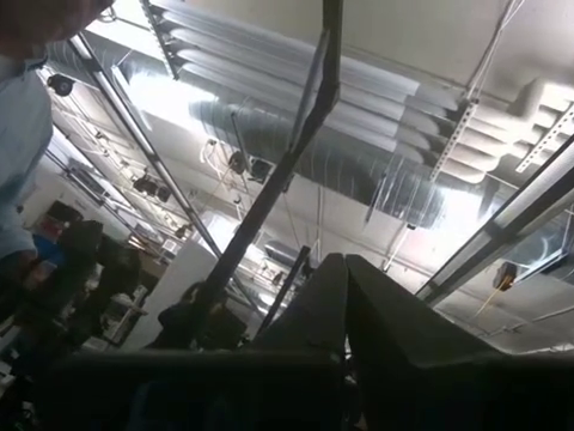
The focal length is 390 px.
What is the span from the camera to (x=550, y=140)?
6.640 ft

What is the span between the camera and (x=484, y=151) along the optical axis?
2216 mm

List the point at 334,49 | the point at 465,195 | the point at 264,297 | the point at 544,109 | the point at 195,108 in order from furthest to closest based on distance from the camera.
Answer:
the point at 264,297, the point at 195,108, the point at 465,195, the point at 544,109, the point at 334,49

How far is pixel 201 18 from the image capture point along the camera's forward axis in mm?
2367

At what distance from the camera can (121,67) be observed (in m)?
3.211

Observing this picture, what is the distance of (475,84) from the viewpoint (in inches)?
78.38

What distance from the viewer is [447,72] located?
79.47 inches

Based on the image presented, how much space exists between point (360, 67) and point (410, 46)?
297mm

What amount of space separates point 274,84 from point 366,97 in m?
0.656

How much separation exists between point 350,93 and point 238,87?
2.924 ft

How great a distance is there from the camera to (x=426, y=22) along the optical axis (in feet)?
6.072

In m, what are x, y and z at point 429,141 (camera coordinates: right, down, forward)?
(0.893, -0.459, 2.383)

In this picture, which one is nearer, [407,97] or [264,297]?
[407,97]

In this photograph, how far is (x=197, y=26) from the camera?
8.037 ft

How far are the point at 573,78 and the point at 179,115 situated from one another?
276.1 centimetres

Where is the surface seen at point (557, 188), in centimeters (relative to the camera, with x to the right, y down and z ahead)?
(126.8, -12.6, 175.6)

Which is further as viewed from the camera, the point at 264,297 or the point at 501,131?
the point at 264,297

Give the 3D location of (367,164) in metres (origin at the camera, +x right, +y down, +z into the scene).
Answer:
(0.566, -0.355, 2.690)

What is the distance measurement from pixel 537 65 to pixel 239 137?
2099 millimetres

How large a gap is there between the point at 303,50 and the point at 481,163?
1257 mm

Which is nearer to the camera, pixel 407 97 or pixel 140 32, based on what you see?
pixel 407 97

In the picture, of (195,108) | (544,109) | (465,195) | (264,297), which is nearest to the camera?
(544,109)

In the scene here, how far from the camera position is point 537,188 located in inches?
73.73
